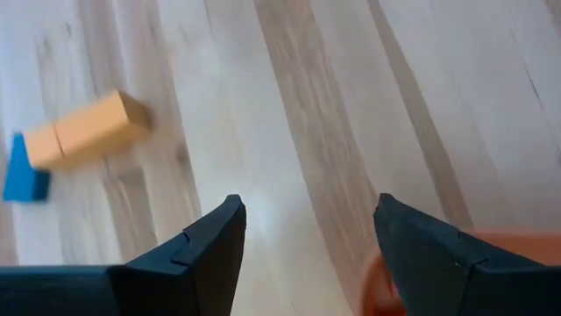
Query: If the robot's rightward approach in the camera view was meant to end in line with the yellow bar block seen at <98, 128>, which error did it make, stopped short or overshot?
(A) stopped short
(B) overshot
Result: (B)
Query: Reading the photo as a north-up map, which of the yellow bar block seen at <98, 128> or the blue block seen at <26, 185> would you reach first when walking in from its southern edge?
(A) the yellow bar block
(B) the blue block
Result: (B)
Query: Rejecting the object shown lower in the frame, which of the yellow bar block seen at <98, 128> or the blue block seen at <26, 185> would be chosen?
(A) the blue block
(B) the yellow bar block
Result: (B)
